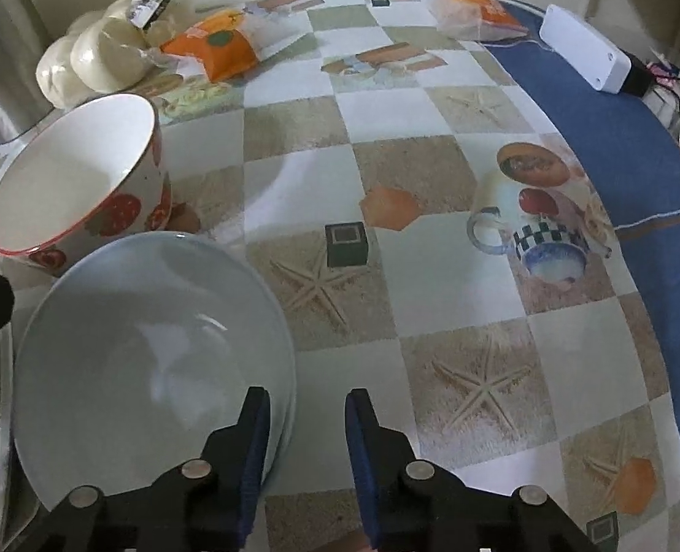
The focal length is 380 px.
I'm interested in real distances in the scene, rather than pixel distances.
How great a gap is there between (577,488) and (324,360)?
0.134 metres

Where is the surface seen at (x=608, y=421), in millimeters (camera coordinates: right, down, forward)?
(133, 67, 139)

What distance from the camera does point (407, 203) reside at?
0.650 feet

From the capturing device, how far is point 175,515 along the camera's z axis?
0.056m

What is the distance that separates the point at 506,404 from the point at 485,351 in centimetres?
2.6

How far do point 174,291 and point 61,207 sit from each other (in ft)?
0.441

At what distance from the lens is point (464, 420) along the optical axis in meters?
0.146

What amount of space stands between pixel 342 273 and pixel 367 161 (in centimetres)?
7.7

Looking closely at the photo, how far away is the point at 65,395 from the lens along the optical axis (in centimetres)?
11.9

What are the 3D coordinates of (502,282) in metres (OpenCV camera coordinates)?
(0.081, 0.002, 0.176)

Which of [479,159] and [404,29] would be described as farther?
[404,29]

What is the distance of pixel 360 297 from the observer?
0.570ft

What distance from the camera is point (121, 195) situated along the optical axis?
0.138 meters

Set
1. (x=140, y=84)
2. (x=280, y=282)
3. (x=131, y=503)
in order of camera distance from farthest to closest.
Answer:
(x=140, y=84) → (x=280, y=282) → (x=131, y=503)

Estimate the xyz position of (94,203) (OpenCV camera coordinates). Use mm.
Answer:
(-166, -53, 215)

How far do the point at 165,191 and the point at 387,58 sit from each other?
21.5 cm

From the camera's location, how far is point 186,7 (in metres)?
0.288

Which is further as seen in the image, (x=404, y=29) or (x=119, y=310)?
(x=404, y=29)

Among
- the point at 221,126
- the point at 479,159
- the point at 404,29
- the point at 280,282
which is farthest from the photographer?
the point at 404,29

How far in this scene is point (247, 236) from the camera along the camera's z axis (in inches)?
7.58

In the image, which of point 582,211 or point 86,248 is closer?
point 86,248

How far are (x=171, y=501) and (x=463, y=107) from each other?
274mm

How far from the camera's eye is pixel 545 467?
0.434 feet
